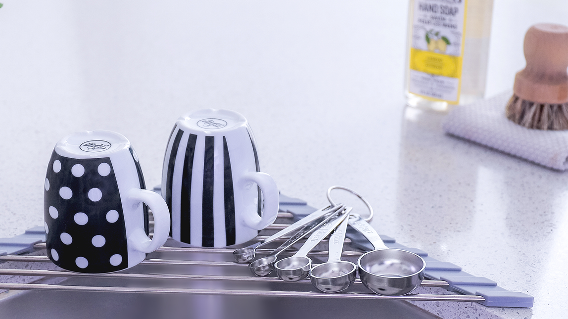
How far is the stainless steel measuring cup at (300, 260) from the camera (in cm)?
60.7
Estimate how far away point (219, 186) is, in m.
0.60
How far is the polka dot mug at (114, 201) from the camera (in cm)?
56.7
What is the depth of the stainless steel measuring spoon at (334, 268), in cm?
58.6
